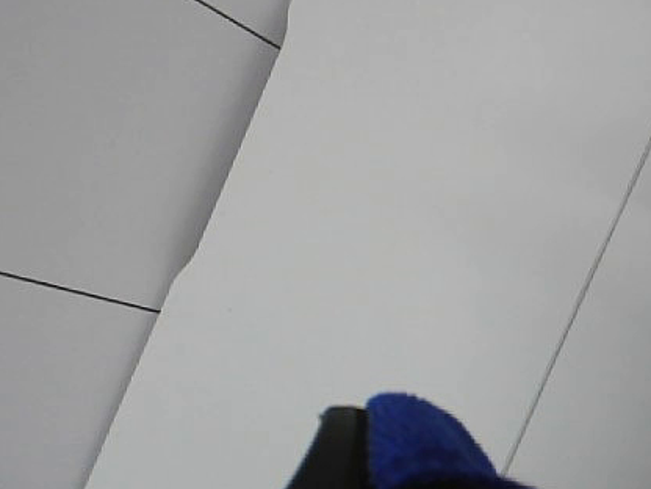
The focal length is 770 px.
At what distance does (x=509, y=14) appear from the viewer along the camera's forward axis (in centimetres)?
74.3

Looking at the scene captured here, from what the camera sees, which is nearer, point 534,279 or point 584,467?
point 584,467

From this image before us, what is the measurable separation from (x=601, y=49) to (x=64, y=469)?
0.875 metres

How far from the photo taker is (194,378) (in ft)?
3.217

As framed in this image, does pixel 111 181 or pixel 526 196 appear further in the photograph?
pixel 111 181

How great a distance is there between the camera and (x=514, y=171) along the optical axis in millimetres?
685

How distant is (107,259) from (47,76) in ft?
0.798

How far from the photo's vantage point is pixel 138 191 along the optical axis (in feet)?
3.394

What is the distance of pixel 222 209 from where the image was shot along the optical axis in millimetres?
1044

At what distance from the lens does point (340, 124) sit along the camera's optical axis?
90.1 cm

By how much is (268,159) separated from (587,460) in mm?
579

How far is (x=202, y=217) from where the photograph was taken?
1.095 meters

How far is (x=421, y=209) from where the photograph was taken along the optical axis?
76.0 cm

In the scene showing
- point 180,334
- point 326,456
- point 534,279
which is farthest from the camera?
point 180,334

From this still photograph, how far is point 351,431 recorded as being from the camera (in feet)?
0.344

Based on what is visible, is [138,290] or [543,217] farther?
[138,290]

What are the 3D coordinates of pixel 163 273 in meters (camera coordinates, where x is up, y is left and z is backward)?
(-0.041, 0.225, -1.089)

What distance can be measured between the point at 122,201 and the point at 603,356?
67.0 centimetres

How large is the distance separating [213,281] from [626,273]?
57.4cm

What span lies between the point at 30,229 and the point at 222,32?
0.352 meters

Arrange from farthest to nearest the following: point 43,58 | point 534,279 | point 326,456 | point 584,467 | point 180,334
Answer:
1. point 180,334
2. point 43,58
3. point 534,279
4. point 584,467
5. point 326,456

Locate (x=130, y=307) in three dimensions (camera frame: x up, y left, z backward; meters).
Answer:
(-0.087, 0.266, -1.075)

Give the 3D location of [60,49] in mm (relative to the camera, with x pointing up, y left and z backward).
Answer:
(228, 309, -932)
